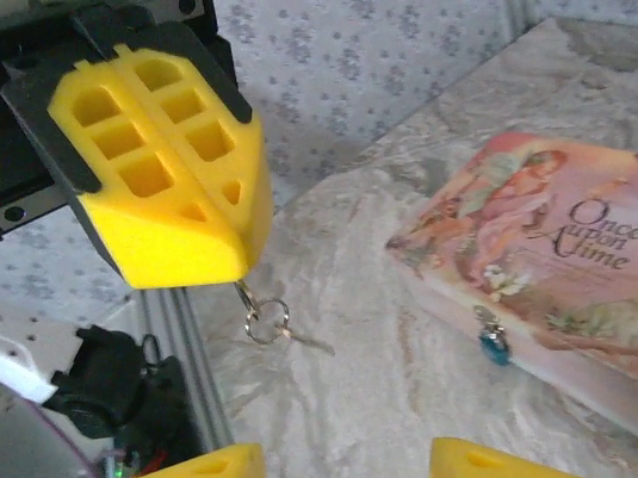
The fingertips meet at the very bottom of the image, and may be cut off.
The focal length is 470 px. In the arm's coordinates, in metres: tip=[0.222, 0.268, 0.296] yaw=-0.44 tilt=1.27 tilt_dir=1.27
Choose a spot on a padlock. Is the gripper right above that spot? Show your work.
Padlock: at (493, 346)
Spot straight below the gripper: below the image
Error right in the image ≈ 0.025 m
Error up in the image ≈ 0.186 m
Image right, in the arm's axes = (cos(yaw), sin(yaw)) = (cos(-0.44), sin(-0.44)) = (0.905, -0.426)
Image up, in the arm's axes = (-sin(yaw), cos(yaw)) = (0.426, 0.905)
Move = error right * image right + error up * image up = 0.025 * (0.905, -0.426) + 0.186 * (0.426, 0.905) = (0.102, 0.158) m
Goal = tip + move = (0.222, 0.268) + (0.102, 0.158) = (0.324, 0.426) m
Length of the move = sqrt(0.102^2 + 0.158^2) = 0.188 m
Lined up (within 0.02 m)? 0.188 >= 0.02, so no
